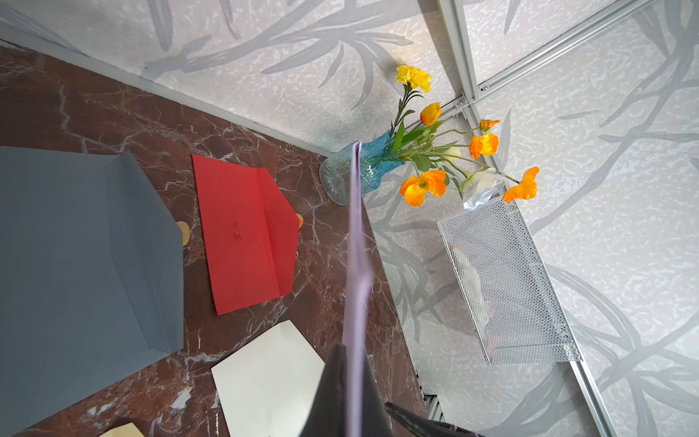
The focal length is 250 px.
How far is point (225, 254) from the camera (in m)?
0.353
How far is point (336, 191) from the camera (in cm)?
64.3
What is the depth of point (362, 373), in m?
0.076
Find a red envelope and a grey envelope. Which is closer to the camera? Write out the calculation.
Red envelope: at (245, 234), depth ≈ 39.0 cm
Grey envelope: at (75, 264), depth ≈ 23.0 cm
Depths: 23.0 < 39.0
Closer: grey envelope
